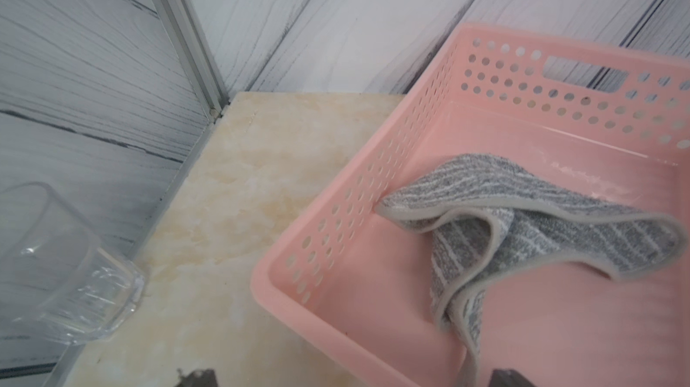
[request] For the pink basket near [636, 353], what's the left/right correction for the gripper? (Unit: mm) Roughly is fine.
[reply] Right by 190 millimeters
[request] How should I move, left or right, to get my gripper in line with the dishcloth?
[reply] Right
[request] With 200 millimeters more along my pointing direction, would I still be short of the dishcloth? Yes or no?
[reply] No
[request] In the direction the gripper is pointing, how far off is the pink basket? (Unit: mm) Roughly is fine.
[reply] 62 millimeters
